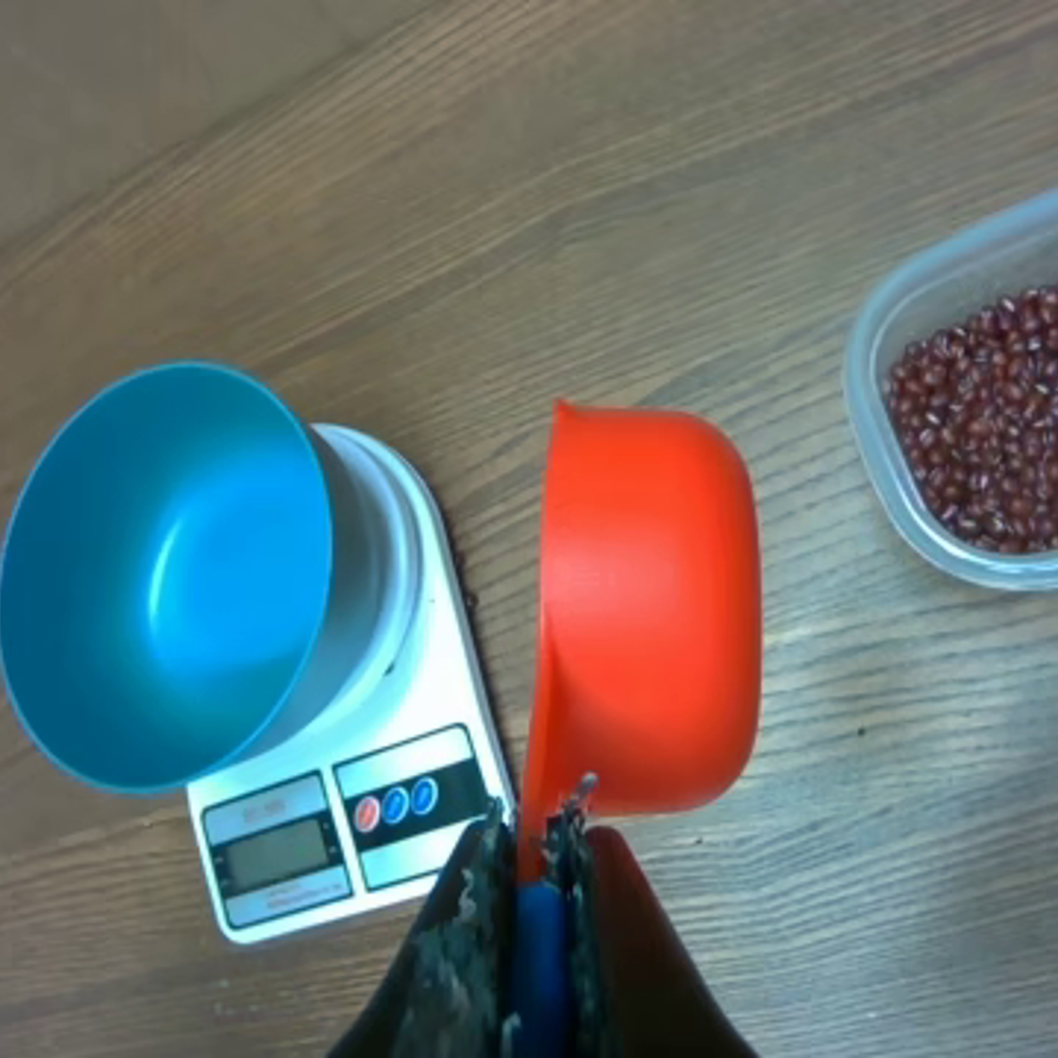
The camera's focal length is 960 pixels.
Q1. Edge to edge, how wide is the orange scoop?
A1. Approx. 2.6 centimetres.

Q2. Could you tell me how long the orange scoop is in the real world?
A2. Approx. 4.9 centimetres.

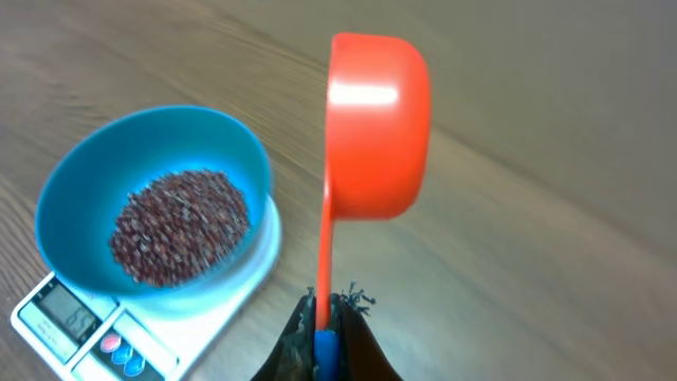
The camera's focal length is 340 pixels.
Q3. Edge to edge, how wide is the teal bowl?
A3. Approx. 16.6 centimetres.

